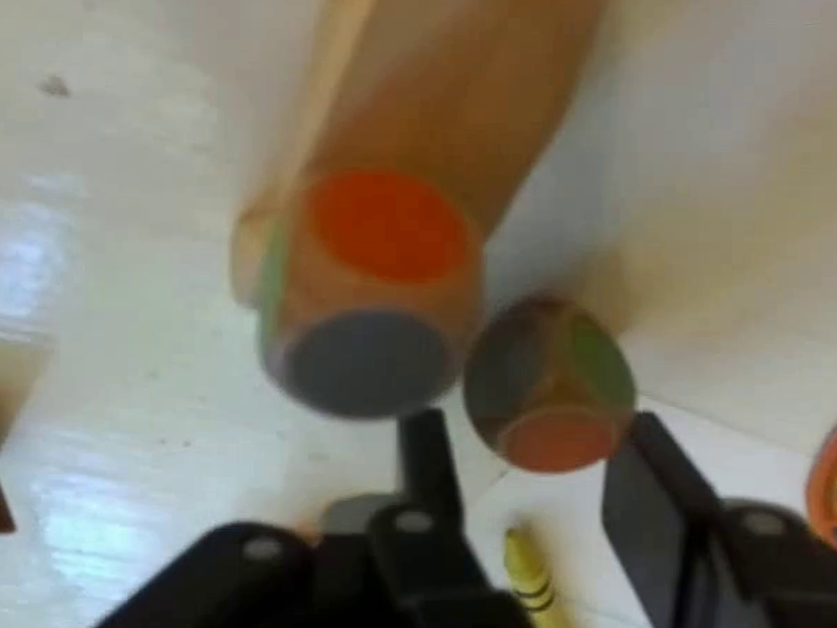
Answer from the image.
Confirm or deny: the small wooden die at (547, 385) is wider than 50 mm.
No
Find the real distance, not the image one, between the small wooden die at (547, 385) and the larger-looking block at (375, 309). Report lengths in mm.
53 mm
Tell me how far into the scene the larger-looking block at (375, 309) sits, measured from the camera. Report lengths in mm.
92 mm
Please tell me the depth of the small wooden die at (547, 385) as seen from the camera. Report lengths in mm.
138 mm
